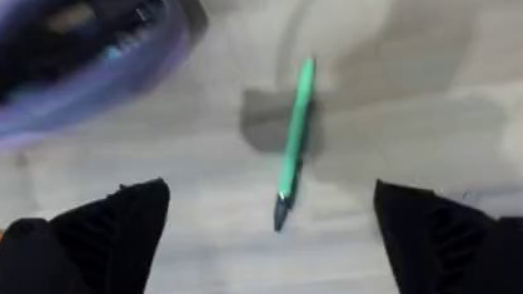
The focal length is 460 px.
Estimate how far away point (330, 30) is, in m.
0.341
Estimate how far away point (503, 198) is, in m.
0.349
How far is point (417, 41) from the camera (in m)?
0.333
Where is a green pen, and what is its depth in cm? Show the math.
Pixel: (294, 138)
Edge pixels: (279, 232), (311, 59)
Apparent span = sqrt((311 - 279)^2 + (232 - 59)^2) = 176 px
Real span: about 14.5 cm
Distance from the camera = focal length * real span / apparent span = 460 * 14.5 / 176 = 37.9 cm
